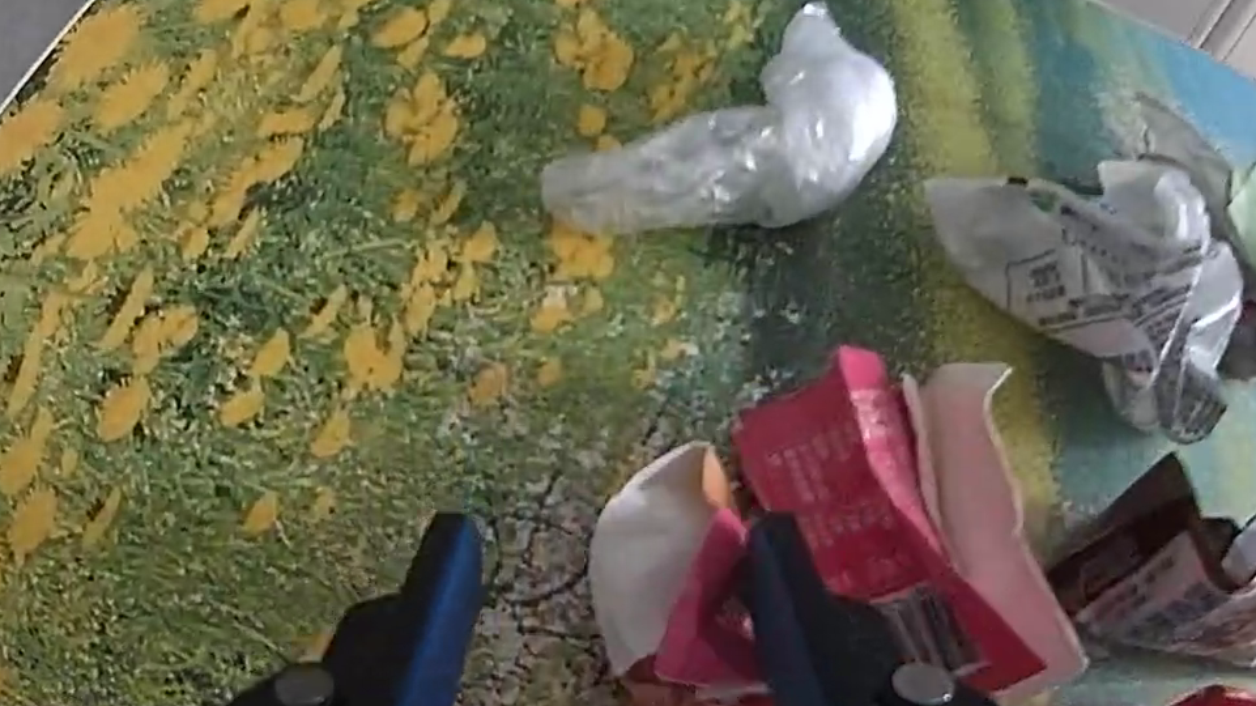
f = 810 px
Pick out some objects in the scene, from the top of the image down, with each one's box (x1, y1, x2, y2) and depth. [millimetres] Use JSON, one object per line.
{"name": "crumpled white plastic packaging", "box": [541, 3, 898, 234], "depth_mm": 176}
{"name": "crumpled white plastic packaging", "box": [925, 161, 1243, 443], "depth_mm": 152}
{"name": "red plastic wrapper", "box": [735, 348, 1042, 692], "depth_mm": 136}

